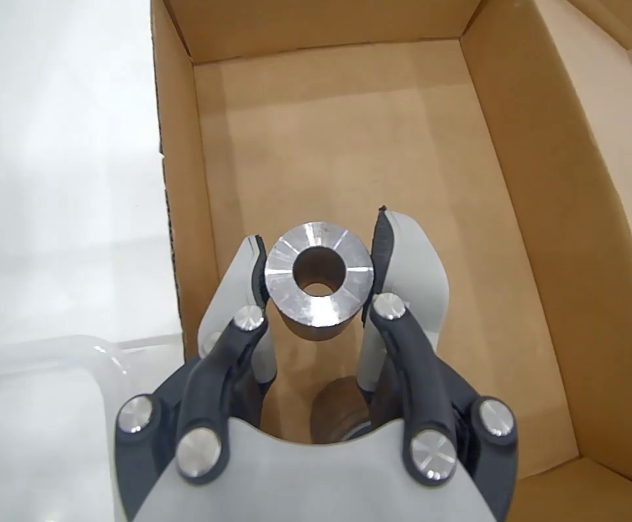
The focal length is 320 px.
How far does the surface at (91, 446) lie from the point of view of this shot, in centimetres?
18.0 centimetres, roughly.

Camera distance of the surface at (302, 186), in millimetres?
Roughly 198 millimetres from the viewpoint.

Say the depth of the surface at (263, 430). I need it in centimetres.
Approximately 17.9 centimetres.

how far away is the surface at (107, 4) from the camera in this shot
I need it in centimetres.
21.6 centimetres or so.

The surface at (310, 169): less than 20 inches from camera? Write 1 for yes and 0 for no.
1

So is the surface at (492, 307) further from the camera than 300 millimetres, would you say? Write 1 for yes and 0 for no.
0

